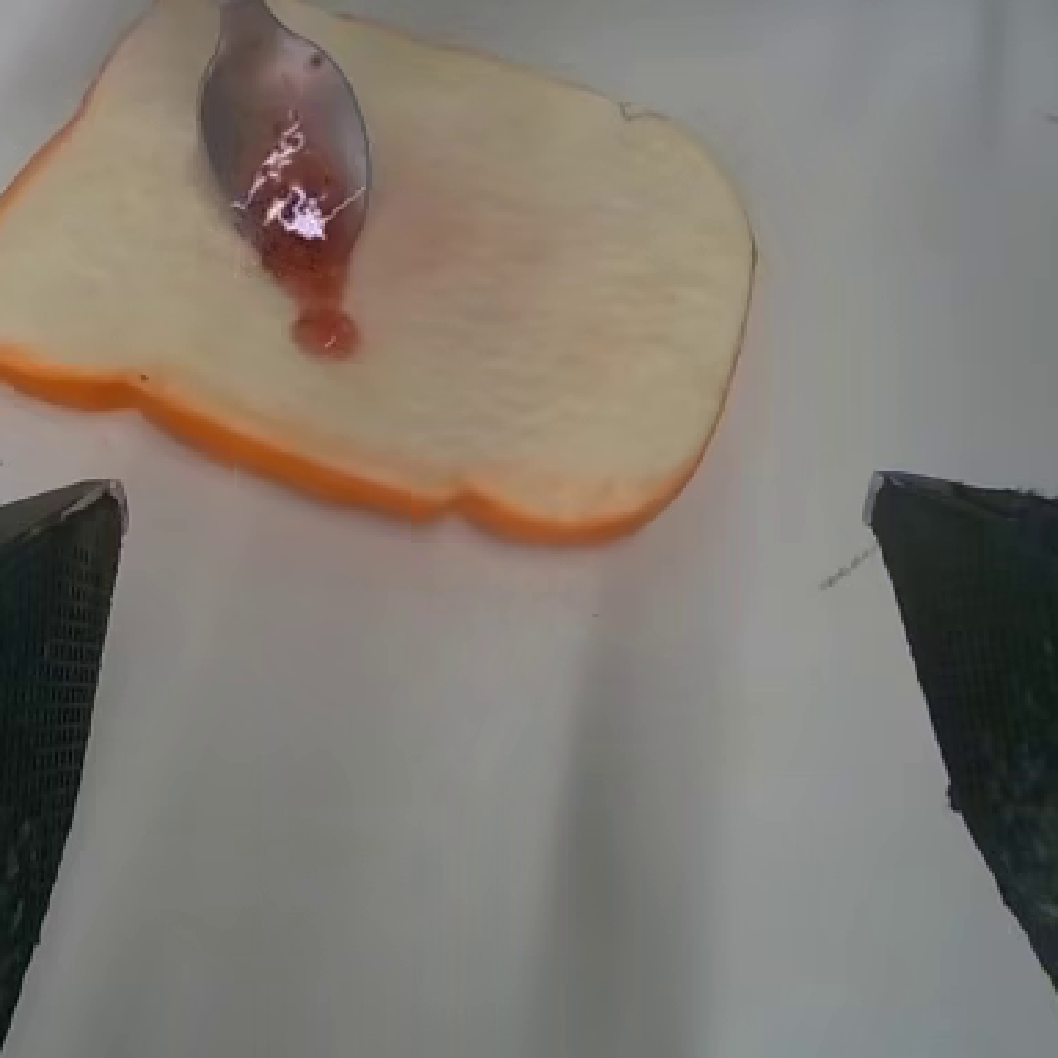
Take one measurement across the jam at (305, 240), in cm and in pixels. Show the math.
Physical size ~ 1.9 cm
Endpoints: (262, 261), (357, 217)
Size in pixels = sqrt((357 - 262)**2 + (261 - 217)**2) = 105 px
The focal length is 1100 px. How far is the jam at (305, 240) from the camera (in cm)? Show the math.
Distance = focal length * physical size / size in pixels = 1100 * 1.9 / 105 = 19.9 cm
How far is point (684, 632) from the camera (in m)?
0.176
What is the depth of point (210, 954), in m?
0.149
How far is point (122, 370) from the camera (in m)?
0.187
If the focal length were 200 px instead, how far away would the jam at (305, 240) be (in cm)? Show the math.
Distance = focal length * physical size / size in pixels = 200 * 1.9 / 105 = 3.6 cm
